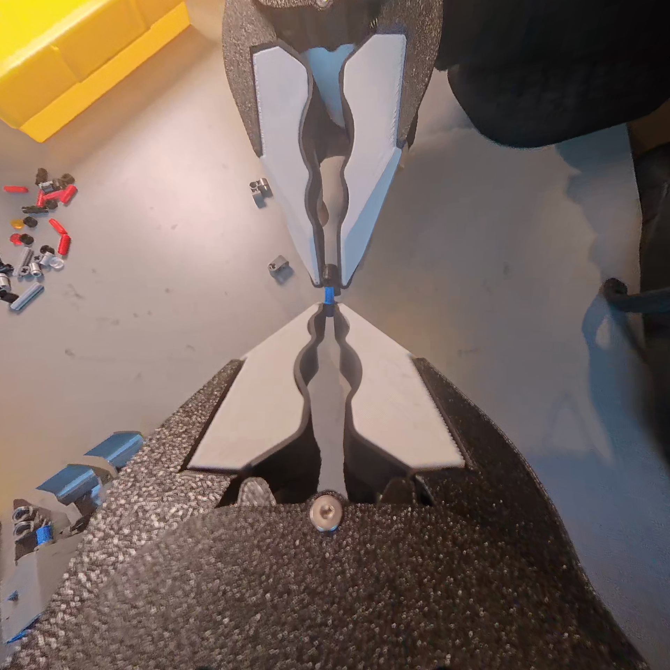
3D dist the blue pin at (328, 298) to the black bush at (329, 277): 0.010 m
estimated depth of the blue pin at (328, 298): 0.142 m
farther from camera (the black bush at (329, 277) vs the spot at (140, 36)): the spot at (140, 36)
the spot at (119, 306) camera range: 0.204 m
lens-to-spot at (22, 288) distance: 0.207 m
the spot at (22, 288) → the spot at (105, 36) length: 0.207 m
